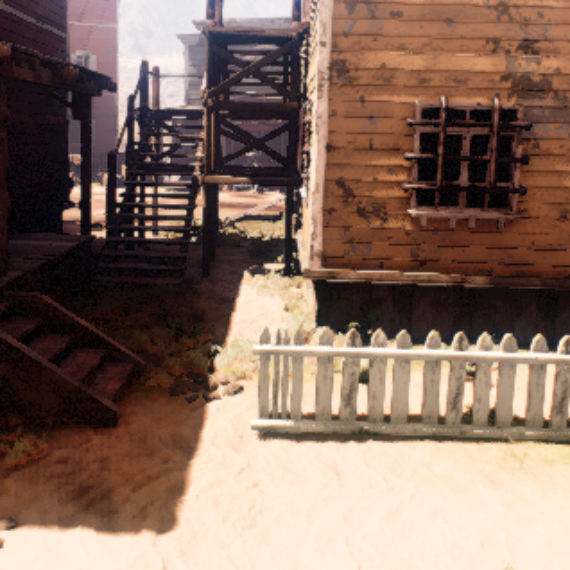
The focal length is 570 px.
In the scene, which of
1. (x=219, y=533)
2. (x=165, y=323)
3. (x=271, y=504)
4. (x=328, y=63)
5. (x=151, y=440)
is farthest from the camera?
(x=165, y=323)

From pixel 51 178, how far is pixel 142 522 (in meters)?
10.1

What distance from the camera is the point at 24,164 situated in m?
11.1

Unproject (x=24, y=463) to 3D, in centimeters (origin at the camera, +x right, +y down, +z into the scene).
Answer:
(-223, 146, 510)

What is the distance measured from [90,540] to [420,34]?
664 centimetres

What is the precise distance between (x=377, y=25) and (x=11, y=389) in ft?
19.9

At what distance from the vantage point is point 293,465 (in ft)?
17.5

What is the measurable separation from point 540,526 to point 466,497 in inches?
22.3

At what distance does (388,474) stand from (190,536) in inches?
71.3

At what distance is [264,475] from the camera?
5124mm

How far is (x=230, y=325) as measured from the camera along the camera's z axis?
8.74 meters

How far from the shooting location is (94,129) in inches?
1307

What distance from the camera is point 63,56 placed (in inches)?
496

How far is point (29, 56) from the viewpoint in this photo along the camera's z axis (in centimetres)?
651

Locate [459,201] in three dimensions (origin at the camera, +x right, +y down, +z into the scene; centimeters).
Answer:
(237, -119, 785)

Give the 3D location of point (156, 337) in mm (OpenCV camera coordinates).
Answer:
(-1741, 645, 7844)

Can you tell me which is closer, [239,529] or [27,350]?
[239,529]

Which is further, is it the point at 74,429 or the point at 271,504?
the point at 74,429

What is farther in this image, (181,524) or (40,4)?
(40,4)

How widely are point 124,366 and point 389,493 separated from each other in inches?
129

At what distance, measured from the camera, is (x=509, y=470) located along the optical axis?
5332mm

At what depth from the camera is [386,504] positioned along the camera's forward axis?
4.83 meters

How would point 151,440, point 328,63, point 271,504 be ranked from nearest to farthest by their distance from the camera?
point 271,504
point 151,440
point 328,63
